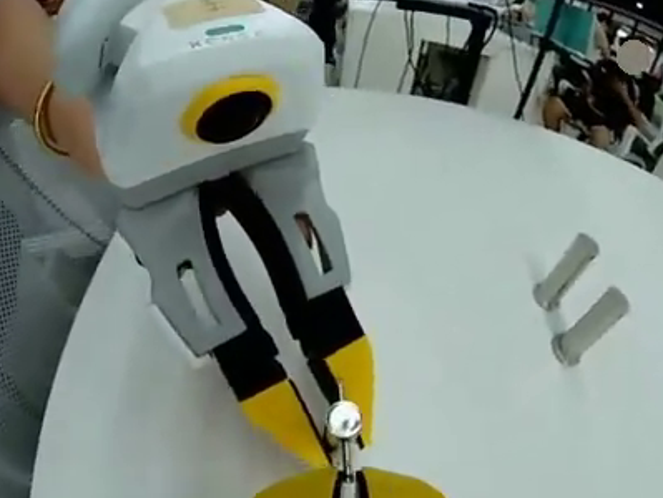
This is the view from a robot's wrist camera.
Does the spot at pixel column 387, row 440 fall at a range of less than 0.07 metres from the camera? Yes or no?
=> no
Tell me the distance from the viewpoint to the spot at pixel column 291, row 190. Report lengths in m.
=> approximately 0.133 metres
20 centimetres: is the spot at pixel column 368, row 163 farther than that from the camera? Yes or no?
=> yes
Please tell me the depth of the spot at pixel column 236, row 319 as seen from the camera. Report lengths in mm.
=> approximately 121 millimetres
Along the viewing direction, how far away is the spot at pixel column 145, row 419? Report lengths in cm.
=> approximately 15.6 centimetres
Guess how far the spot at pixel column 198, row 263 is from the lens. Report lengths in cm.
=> approximately 11.8 centimetres
